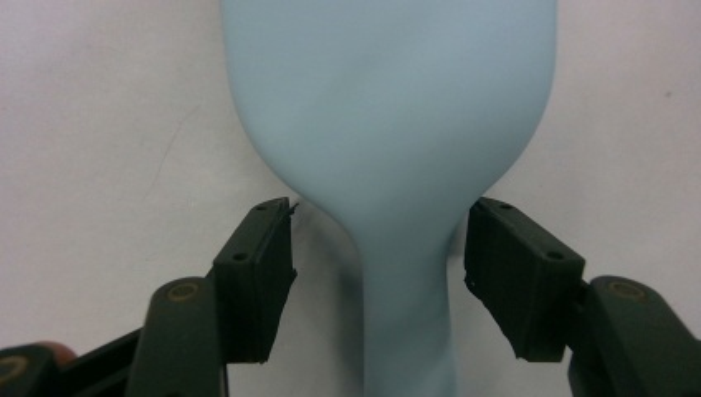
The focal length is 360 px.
Could you estimate how far the spot at column 278, row 363 is from the camera?
A. 0.053 metres
B. 0.116 metres
B

Tell me how far into the scene the pale blue hairbrush @ column 389, row 124 sits, measured from the camera.
A. 0.116 metres
B. 0.070 metres
B

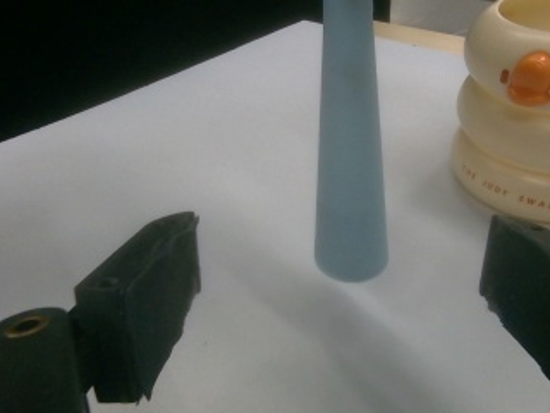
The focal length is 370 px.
Could you estimate how far the orange duck bill @ column 533, row 80 is from the camera?
A. 0.046 metres
B. 0.082 metres
C. 0.148 metres
C

Tell me how far into the scene the spot at column 415, row 67 sits, measured from the camera.
A. 0.091 metres
B. 0.045 metres
C. 0.367 metres
D. 0.183 metres
C

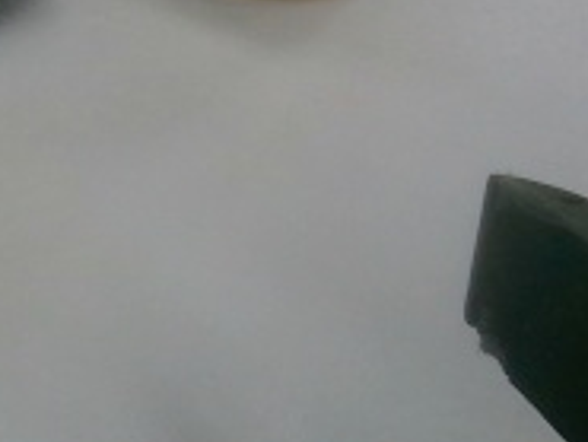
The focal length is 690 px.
Could you estimate how far the spot at column 417, row 290 is from the camera?
A. 0.333 metres
B. 0.549 metres
C. 0.122 metres
D. 0.202 metres
D

Tell me how far into the scene the spot at column 373, row 370 sits, measured from the camera.
A. 0.184 metres
B. 0.861 metres
C. 0.514 metres
D. 0.308 metres
A

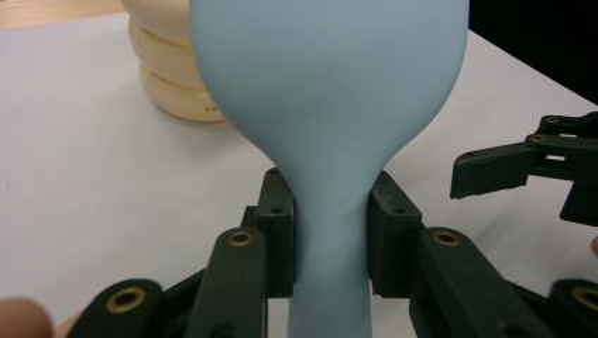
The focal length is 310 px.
Could you estimate how far the handle @ column 329, row 247 is from the camera?
A. 0.142 metres
B. 0.080 metres
B

Tell me how far into the scene the spot at column 315, row 302 sits, measured from the camera.
A. 0.145 metres
B. 0.041 metres
C. 0.022 metres
D. 0.077 metres
D

